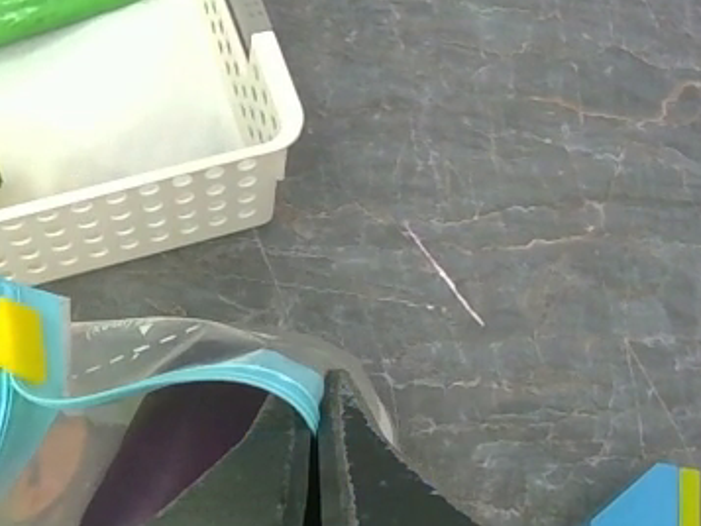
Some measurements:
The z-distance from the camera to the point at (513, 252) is 45 cm.
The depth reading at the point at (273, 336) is 42 cm.
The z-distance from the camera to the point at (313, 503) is 9 cm.
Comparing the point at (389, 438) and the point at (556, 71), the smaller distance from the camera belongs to the point at (389, 438).
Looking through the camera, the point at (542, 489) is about 40 cm away.
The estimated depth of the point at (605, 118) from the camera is 50 cm.
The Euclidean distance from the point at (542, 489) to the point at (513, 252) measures 13 cm.
